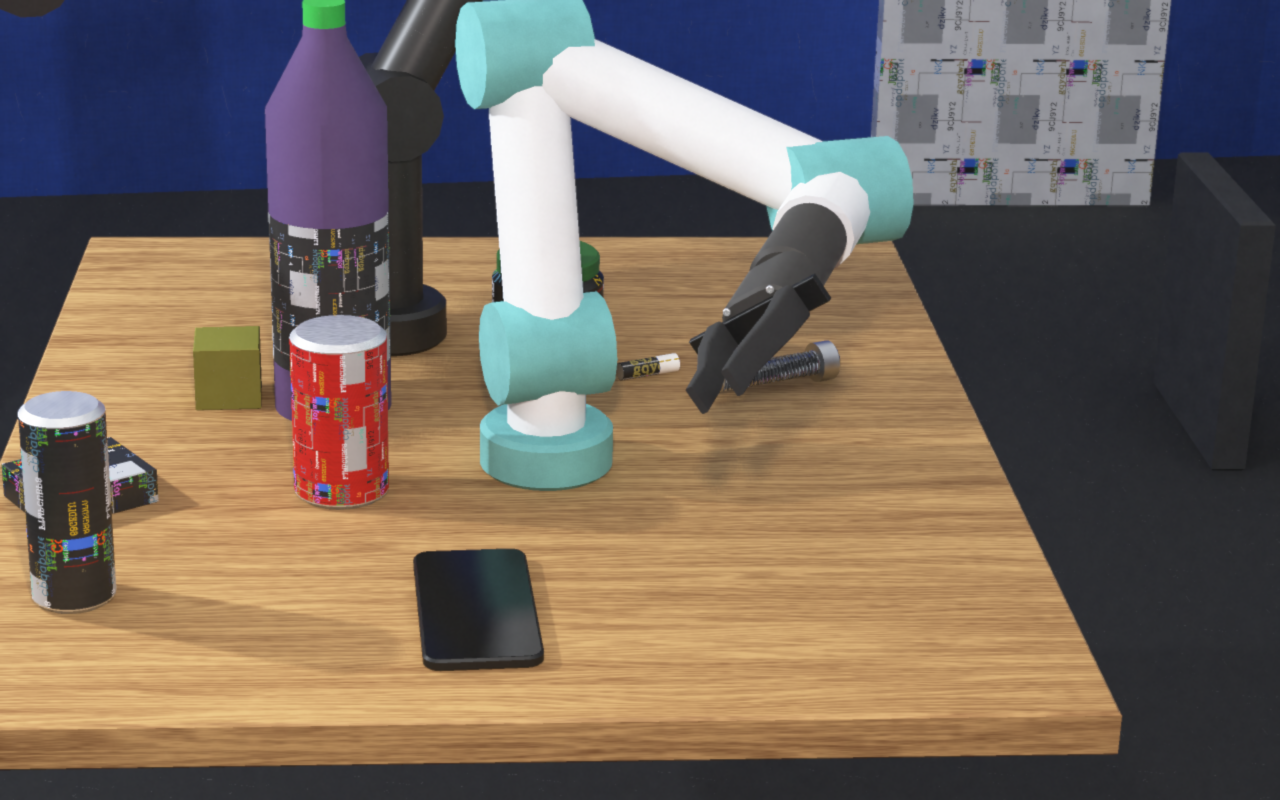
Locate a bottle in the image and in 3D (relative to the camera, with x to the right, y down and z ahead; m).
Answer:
(326, 190), at (-0.225, -0.150, 1.831)

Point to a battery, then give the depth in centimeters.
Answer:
(647, 366), 200.0 centimeters

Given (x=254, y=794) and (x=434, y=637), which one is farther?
(x=254, y=794)

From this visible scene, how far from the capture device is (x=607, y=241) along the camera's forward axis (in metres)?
2.31

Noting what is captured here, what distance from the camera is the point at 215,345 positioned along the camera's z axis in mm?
1915

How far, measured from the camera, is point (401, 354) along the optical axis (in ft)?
6.68

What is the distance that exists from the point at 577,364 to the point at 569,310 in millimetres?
38

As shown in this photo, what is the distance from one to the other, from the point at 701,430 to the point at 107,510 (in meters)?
0.49

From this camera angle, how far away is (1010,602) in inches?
65.41

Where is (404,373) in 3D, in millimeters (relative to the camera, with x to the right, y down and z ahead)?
(-185, -21, 2003)

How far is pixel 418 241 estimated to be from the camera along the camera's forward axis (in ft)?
6.66

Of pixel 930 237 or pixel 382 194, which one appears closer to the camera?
pixel 382 194

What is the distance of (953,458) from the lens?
1.88m

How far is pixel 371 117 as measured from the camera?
1.83 meters

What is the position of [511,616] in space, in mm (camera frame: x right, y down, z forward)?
(-81, 136, 1609)

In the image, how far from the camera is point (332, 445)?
5.725ft

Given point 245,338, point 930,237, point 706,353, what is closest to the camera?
point 706,353

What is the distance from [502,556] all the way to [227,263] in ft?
2.11

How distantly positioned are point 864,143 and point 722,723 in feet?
1.48
